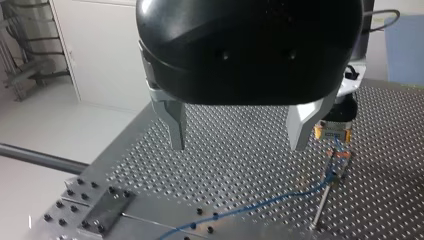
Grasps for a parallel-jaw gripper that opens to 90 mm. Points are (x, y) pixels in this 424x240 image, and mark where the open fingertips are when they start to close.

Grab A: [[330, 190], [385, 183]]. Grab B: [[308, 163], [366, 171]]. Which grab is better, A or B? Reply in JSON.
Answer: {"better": "B", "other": "misses"}

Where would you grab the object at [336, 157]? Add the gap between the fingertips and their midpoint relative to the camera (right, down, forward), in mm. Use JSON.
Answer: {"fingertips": [[318, 170], [354, 167]], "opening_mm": 54, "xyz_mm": [176, 58, 443]}

